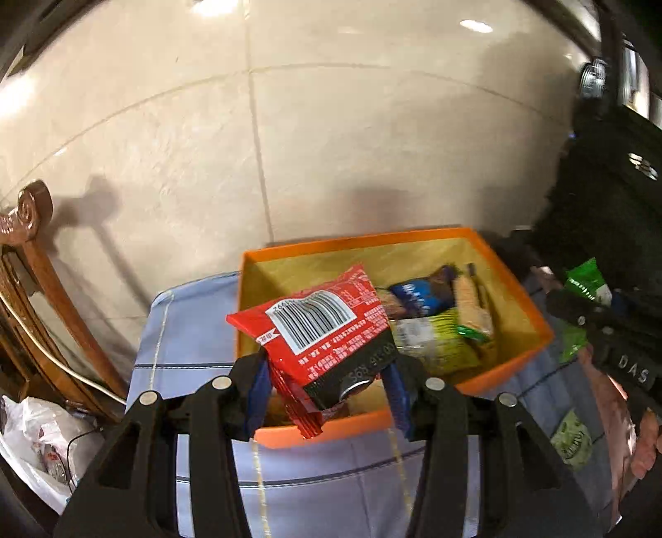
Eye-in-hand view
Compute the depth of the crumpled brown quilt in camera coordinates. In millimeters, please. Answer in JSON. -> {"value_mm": null}
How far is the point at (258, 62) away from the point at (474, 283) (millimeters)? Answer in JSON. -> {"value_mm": 424}
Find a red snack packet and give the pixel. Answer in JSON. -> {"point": [318, 332]}
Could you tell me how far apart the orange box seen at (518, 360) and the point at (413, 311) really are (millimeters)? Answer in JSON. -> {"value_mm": 163}
